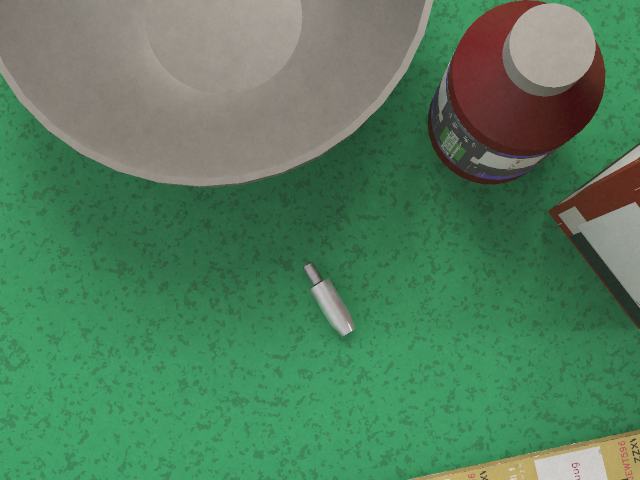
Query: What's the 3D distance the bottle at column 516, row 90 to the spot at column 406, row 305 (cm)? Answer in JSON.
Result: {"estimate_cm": 13.7}
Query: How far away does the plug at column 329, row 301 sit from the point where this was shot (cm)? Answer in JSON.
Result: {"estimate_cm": 44.4}
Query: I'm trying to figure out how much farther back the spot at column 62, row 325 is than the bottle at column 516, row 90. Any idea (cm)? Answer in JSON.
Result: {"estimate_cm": 10.2}
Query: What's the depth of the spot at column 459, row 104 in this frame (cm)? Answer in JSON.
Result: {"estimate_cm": 37.4}
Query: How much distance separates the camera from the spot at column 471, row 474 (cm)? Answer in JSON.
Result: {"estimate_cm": 43.5}
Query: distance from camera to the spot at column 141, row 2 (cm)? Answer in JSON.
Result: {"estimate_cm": 46.4}
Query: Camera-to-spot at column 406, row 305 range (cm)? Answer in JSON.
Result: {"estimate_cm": 45.5}
